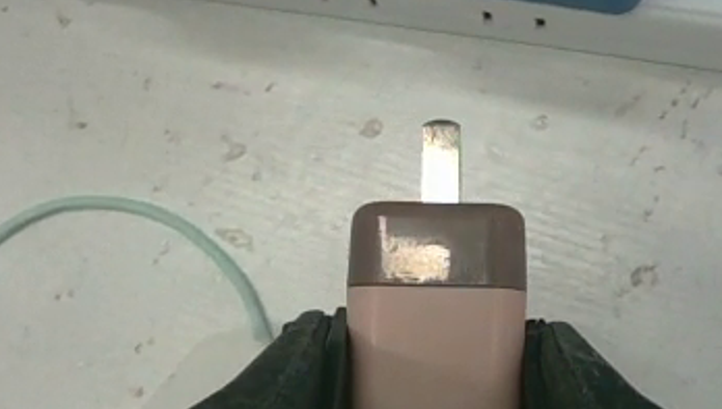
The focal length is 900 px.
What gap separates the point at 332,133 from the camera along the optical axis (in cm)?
23.7

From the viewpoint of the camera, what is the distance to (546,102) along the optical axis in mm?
225

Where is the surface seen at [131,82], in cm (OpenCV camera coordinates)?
(-6.2, -3.3, 25.3)

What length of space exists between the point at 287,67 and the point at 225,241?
49 mm

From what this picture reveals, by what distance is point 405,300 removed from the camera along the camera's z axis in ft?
0.425

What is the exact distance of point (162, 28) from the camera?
0.255 meters

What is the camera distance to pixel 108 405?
23.4 centimetres

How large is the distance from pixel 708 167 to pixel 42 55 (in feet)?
0.599

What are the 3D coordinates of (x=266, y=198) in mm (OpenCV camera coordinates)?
(-24, -2, 237)

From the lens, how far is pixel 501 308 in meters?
0.128

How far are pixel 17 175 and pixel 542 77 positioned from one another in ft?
0.472

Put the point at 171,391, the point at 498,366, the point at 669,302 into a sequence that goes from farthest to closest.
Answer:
the point at 171,391
the point at 669,302
the point at 498,366

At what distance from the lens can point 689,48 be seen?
0.206 meters

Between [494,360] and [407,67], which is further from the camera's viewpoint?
[407,67]

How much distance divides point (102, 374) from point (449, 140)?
13.4 centimetres

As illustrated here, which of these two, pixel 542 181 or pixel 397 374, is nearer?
pixel 397 374

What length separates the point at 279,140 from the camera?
24.0 centimetres

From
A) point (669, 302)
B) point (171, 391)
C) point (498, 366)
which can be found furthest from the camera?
point (171, 391)

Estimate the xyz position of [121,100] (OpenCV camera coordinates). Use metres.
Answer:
(-0.064, -0.028, 0.253)

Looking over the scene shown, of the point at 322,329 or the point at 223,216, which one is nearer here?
the point at 322,329

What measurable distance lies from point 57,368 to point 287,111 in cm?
8.9

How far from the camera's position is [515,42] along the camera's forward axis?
0.230m

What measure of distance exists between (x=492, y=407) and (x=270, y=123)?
0.434 ft
